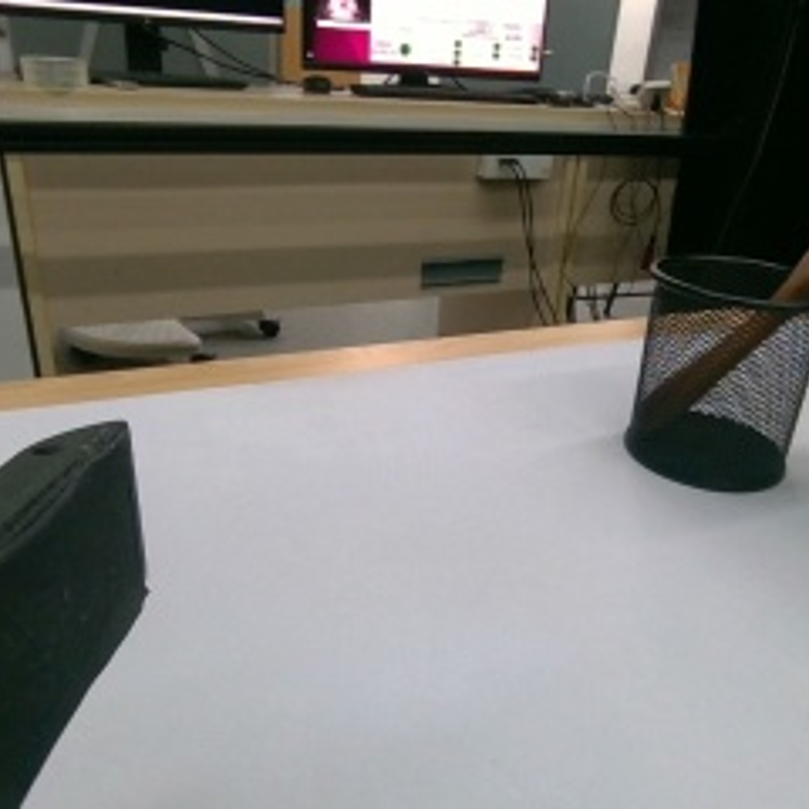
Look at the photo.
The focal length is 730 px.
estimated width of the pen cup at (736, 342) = 3 inches.
